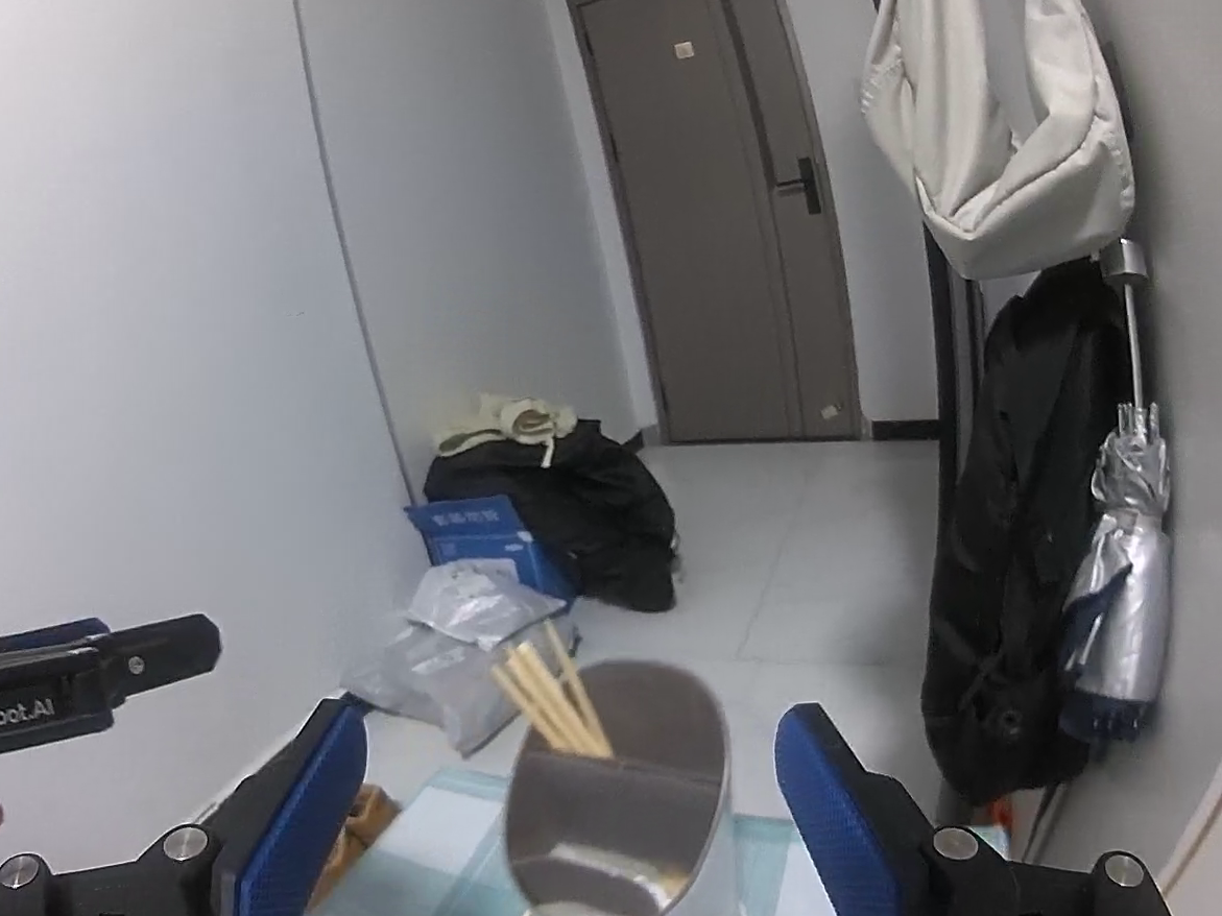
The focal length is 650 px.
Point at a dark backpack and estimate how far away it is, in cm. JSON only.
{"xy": [596, 508], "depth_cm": 142.9}
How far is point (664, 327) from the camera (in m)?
2.54
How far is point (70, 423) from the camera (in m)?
0.78
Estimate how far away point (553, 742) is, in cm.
31.7
